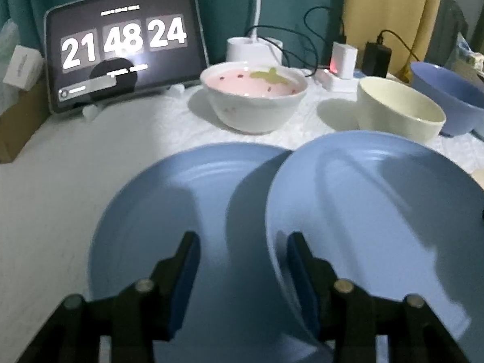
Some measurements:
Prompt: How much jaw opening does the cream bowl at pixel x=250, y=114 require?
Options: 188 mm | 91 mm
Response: 91 mm

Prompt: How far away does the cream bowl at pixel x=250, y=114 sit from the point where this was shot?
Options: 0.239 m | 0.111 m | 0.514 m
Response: 0.239 m

